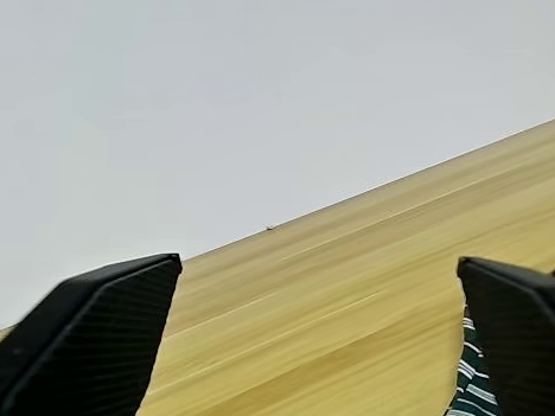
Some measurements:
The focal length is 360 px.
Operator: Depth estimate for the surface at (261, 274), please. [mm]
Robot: 585 millimetres
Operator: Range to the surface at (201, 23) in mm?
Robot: 666 millimetres
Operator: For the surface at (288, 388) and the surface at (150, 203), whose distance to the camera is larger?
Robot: The surface at (150, 203)
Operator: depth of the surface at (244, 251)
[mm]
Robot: 725 millimetres
